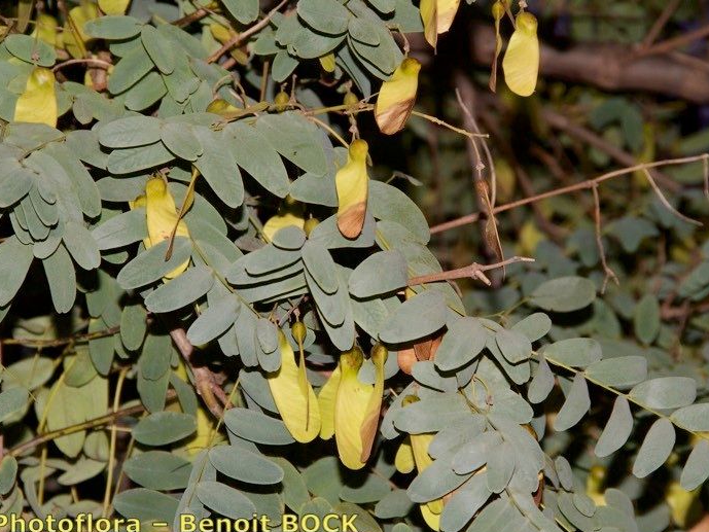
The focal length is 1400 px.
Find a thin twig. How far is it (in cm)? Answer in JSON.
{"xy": [564, 190], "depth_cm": 71.7}
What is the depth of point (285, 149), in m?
0.645
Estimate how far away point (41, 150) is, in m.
0.641
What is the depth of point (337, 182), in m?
0.623
